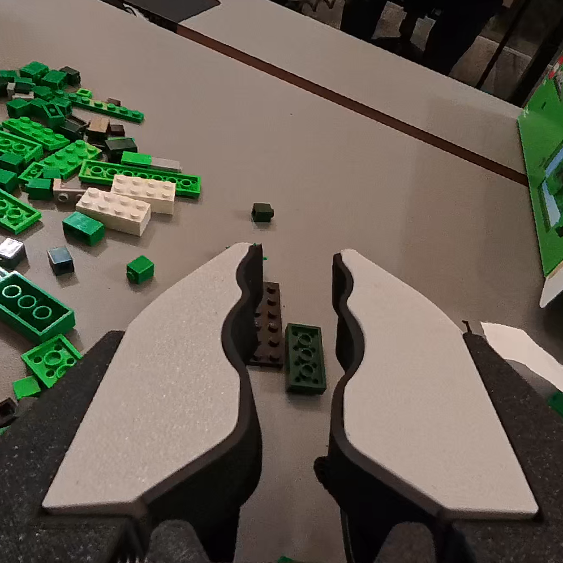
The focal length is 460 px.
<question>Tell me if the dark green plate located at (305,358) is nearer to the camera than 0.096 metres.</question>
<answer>no</answer>
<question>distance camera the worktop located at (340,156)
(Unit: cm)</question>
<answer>33.9 centimetres</answer>
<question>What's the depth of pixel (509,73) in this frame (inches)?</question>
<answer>115.5 inches</answer>
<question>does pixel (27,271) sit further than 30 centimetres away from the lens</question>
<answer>no</answer>
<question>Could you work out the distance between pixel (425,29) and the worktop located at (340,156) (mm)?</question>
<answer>2672 millimetres</answer>
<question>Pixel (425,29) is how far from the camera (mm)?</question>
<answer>2535 millimetres</answer>
